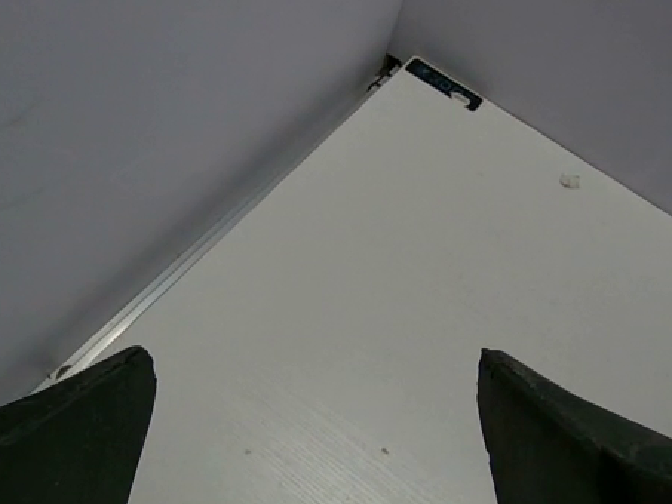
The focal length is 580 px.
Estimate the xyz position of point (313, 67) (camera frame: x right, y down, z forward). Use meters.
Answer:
(-0.025, -0.203, 0.660)

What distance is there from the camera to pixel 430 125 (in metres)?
0.744

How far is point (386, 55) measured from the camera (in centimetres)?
83.2

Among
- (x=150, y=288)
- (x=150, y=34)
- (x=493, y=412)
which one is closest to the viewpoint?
(x=493, y=412)

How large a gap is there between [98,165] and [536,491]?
16.15 inches

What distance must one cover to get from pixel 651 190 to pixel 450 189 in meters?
0.270

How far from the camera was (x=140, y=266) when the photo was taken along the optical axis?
57.3 centimetres

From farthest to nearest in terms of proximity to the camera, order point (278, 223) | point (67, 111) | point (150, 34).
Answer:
point (278, 223) > point (150, 34) > point (67, 111)

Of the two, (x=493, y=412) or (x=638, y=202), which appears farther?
(x=638, y=202)

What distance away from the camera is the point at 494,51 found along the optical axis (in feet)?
2.431

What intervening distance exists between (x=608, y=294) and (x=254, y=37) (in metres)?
0.464

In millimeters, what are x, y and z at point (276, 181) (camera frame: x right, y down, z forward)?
(-67, -78, 662)

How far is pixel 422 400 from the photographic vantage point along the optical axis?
538mm

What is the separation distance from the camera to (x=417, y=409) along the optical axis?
20.98 inches

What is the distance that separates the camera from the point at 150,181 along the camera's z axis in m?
0.510

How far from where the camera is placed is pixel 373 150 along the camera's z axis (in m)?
0.703

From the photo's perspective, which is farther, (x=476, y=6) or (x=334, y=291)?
(x=476, y=6)

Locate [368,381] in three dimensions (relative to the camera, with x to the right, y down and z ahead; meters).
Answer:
(0.031, 0.122, 0.539)

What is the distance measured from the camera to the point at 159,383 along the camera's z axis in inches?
19.74

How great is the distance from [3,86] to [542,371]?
51.4 cm

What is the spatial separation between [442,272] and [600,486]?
21.77 inches

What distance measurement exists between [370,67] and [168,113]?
402mm
